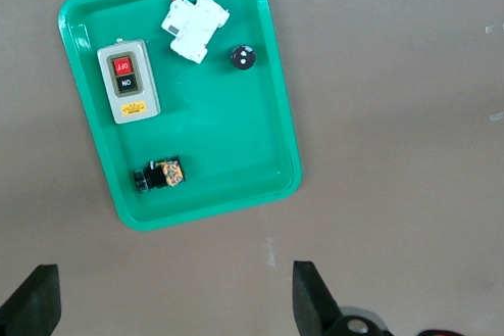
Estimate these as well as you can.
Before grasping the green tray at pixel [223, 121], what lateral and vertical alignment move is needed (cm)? Move the gripper 3.9 centimetres to the right and 2.7 centimetres up.
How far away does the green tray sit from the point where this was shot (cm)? It's about 55.7 centimetres away.
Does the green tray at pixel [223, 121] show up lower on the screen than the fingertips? No.
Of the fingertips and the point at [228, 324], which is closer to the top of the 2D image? The fingertips are nearer the top of the 2D image than the point at [228, 324].
